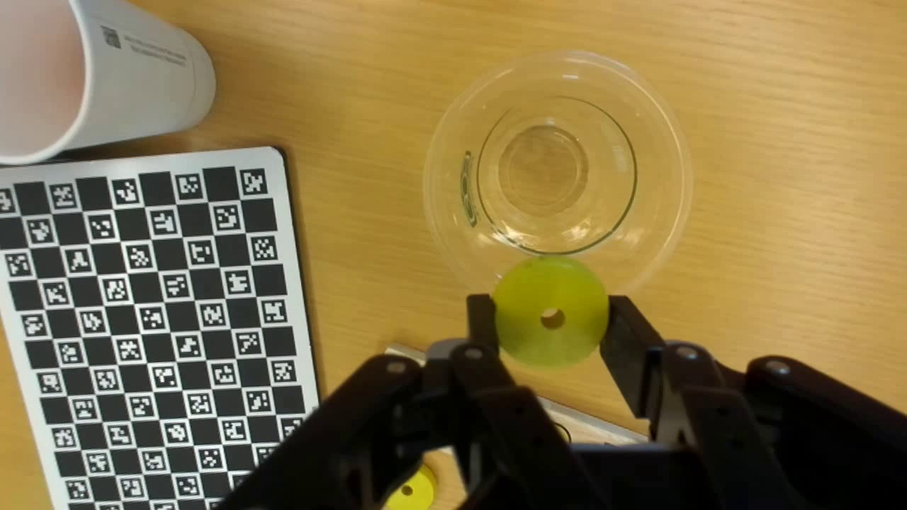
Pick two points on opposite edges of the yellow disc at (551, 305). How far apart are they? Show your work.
Physical size ~ 3.5 cm
Opposite edges: (543, 257), (561, 366)
Size in the image = sqrt((561 - 543)**2 + (366 - 257)**2) = 110 px
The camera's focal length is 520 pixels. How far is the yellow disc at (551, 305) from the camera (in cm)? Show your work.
Distance = focal length * physical size / size in the image = 520 * 3.5 / 110 = 16.5 cm
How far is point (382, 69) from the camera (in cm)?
28.7
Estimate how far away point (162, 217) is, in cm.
31.4
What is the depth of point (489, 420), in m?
0.093
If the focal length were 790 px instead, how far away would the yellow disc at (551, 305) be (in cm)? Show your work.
Distance = focal length * physical size / size in the image = 790 * 3.5 / 110 = 25.1 cm
